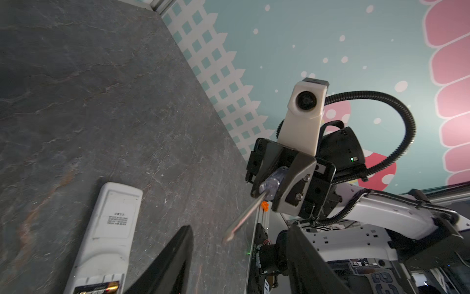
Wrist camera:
the white remote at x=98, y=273 less than 50 centimetres from the end effector fingertips
Yes or no?
Answer: Yes.
